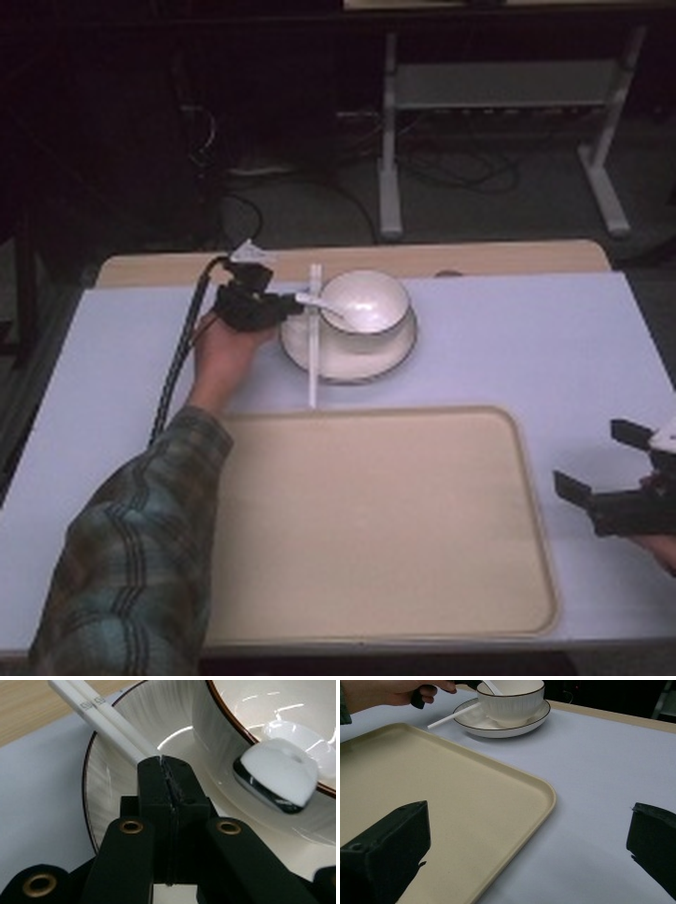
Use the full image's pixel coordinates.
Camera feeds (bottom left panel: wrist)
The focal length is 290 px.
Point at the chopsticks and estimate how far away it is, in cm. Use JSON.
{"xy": [103, 718], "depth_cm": 13.8}
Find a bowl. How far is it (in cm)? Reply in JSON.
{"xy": [334, 701], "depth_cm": 15.3}
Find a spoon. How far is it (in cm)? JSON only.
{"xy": [280, 772], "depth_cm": 6.6}
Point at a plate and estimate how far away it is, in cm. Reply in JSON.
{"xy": [138, 707], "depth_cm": 16.7}
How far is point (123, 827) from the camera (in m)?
0.070
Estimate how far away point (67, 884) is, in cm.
5.6
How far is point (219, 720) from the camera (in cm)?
10.0
